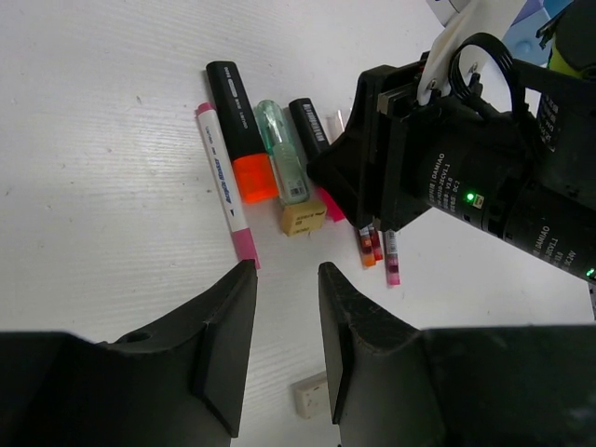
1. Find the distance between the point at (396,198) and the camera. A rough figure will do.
About 8 in.
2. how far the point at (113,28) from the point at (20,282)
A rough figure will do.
Roughly 6 in.
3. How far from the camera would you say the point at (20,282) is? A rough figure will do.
I'd estimate 7 in.
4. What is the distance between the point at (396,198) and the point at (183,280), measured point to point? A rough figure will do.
Somewhere around 6 in.
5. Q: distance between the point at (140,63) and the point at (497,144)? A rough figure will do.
It's about 9 in.
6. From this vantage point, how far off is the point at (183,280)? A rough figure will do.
Looks like 9 in.
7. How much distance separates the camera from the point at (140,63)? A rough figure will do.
The depth is 9 in.
